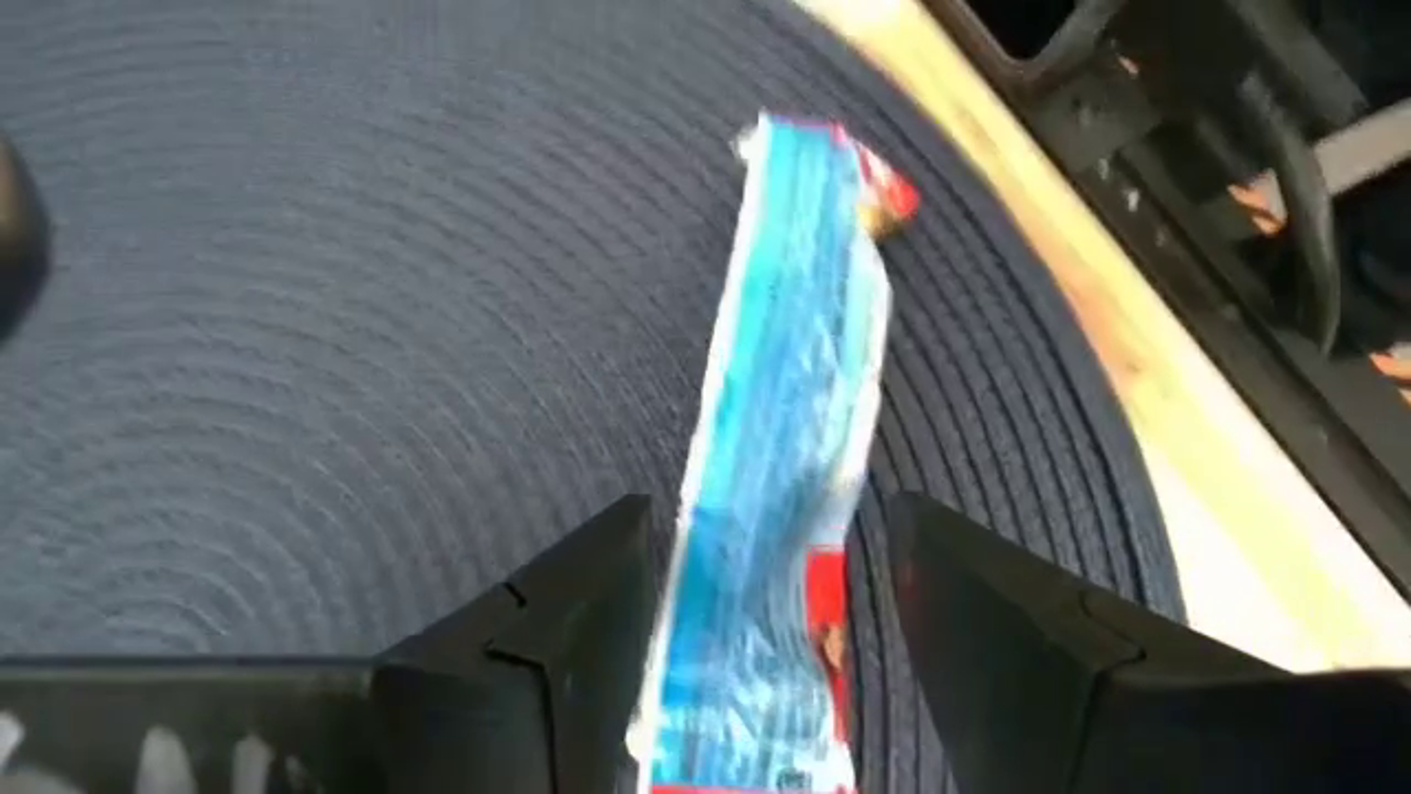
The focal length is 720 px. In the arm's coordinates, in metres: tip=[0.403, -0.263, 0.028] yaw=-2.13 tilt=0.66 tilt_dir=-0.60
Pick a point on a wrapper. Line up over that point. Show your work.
Wrapper: at (788, 442)
Spot straight below the gripper: (776, 528)
Offset right in the picture ≈ 0.001 m
Offset up in the picture ≈ 0.013 m
Picture right, in the arm's axes = (cos(yaw), sin(yaw)) = (cos(-2.13), sin(-2.13)) = (-0.531, -0.848)
Picture up, in the arm's axes = (-sin(yaw), cos(yaw)) = (0.848, -0.531)
Move = offset right * picture right + offset up * picture up = 0.001 * (-0.531, -0.848) + 0.013 * (0.848, -0.531) = (0.010, -0.008) m
Target = tip + move = (0.403, -0.263) + (0.010, -0.008) = (0.413, -0.271) m
Length of the move = sqrt(0.010^2 + (-0.008)^2) = 0.013 m
Lined up before the move (within 0.02 m)? 0.013 < 0.02, so yes
